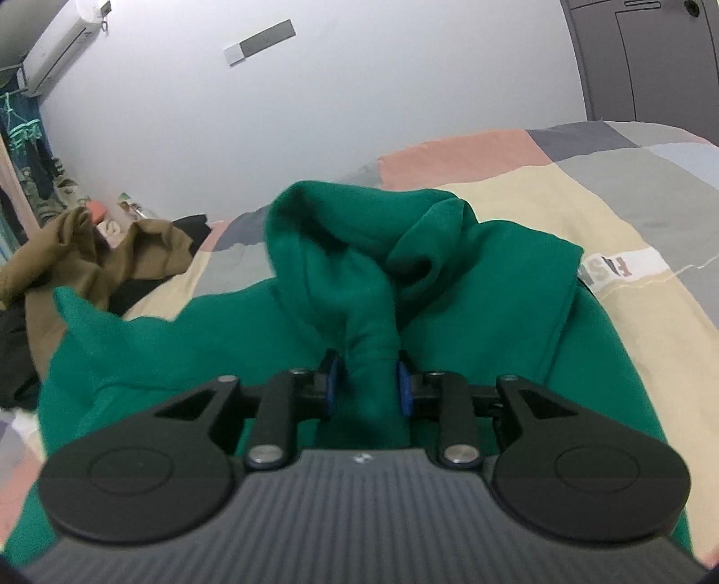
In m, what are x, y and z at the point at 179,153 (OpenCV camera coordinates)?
(-1.100, -0.724, 1.640)

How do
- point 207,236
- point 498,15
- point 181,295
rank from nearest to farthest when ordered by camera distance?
point 181,295, point 207,236, point 498,15

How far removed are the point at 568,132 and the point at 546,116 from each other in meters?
1.518

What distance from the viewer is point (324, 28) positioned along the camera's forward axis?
1.339m

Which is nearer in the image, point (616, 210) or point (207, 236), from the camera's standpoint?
point (616, 210)

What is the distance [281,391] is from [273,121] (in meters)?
1.802

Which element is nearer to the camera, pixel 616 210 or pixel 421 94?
pixel 616 210

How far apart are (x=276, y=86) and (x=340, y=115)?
1.248 ft

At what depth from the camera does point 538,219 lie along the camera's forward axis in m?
0.290

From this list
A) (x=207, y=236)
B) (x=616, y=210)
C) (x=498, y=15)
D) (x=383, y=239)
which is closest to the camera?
(x=383, y=239)

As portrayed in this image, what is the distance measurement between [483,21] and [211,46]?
1456 mm

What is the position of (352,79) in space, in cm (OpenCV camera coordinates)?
(-7.2, -101.8, 149.7)

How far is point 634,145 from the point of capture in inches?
13.62

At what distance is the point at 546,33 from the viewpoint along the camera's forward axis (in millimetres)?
1295

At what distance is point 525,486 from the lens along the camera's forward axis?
44 mm

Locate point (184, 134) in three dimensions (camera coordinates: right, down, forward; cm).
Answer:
(-104.2, -82.0, 157.8)

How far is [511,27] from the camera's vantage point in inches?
51.38

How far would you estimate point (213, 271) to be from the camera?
1.734ft

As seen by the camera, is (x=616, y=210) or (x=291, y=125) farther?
(x=291, y=125)

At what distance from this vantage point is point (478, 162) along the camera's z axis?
439 mm

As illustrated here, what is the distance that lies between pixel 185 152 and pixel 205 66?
0.518 m

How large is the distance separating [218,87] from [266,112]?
323mm

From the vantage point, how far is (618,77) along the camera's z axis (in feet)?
3.396
